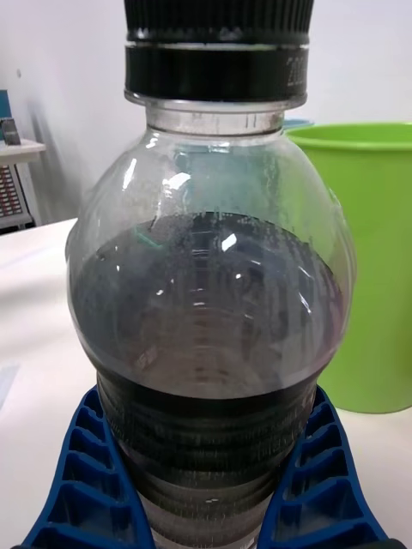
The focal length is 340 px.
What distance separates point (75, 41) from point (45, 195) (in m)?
1.244

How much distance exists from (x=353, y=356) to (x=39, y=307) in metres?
0.401

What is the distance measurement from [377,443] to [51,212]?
2264 millimetres

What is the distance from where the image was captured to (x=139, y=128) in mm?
944

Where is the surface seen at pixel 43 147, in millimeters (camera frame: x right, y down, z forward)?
(-632, -514, 1328)

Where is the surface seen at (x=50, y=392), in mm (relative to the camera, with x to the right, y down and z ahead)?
(-149, 113, 328)

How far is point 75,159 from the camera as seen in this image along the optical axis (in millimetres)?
1465

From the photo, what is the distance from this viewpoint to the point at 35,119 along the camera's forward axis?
5.774 ft

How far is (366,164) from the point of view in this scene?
0.659 feet

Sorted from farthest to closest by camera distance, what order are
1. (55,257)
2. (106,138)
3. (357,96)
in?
(106,138), (55,257), (357,96)

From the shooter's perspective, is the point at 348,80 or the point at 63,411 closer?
the point at 63,411

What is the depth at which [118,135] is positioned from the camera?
106.4cm

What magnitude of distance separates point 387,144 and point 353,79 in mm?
319

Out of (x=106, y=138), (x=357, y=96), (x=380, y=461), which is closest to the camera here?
(x=380, y=461)

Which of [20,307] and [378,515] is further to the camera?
[20,307]

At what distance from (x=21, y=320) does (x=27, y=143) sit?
125.6 centimetres

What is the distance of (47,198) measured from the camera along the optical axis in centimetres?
214.9

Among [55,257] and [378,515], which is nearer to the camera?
[378,515]

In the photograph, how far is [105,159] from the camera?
1206mm

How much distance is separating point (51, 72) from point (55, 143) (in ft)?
1.111

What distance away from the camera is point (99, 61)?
1.002 metres

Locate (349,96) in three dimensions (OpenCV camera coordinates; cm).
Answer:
(19.8, -24.3, 44.9)

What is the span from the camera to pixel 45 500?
0.238 m
